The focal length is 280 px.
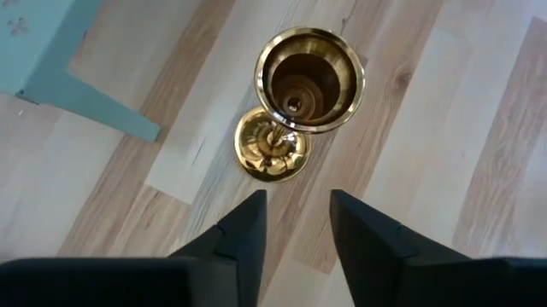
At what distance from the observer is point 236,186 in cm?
24.1

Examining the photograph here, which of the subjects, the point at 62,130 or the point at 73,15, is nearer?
the point at 73,15

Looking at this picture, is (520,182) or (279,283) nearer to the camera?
(279,283)

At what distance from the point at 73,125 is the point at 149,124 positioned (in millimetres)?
76

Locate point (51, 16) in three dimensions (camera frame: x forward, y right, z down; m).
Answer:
(0.103, -0.084, -0.053)

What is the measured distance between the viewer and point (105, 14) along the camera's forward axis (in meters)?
0.24

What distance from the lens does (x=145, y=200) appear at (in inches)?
9.16

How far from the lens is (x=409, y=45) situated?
0.27 metres

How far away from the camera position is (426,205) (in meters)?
0.26

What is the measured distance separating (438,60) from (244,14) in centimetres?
19.4

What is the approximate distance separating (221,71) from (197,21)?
5.2 centimetres

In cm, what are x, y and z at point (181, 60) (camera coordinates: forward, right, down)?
(24.7, -8.4, -8.7)

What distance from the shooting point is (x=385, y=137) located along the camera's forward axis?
10.14 inches

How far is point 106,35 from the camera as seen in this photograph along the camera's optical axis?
0.797 feet

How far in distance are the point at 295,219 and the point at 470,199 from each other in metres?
0.17

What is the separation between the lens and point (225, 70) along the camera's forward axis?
0.25 m

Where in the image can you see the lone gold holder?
(309, 78)

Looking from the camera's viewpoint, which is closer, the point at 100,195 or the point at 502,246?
the point at 100,195
